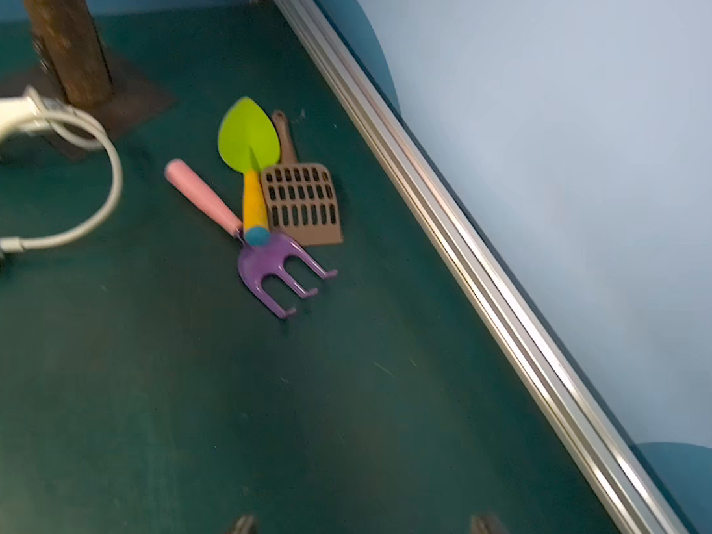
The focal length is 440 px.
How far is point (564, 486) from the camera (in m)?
0.42
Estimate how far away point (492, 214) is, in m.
0.46
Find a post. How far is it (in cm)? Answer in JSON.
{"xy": [81, 92], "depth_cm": 48.9}
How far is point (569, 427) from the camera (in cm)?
37.0
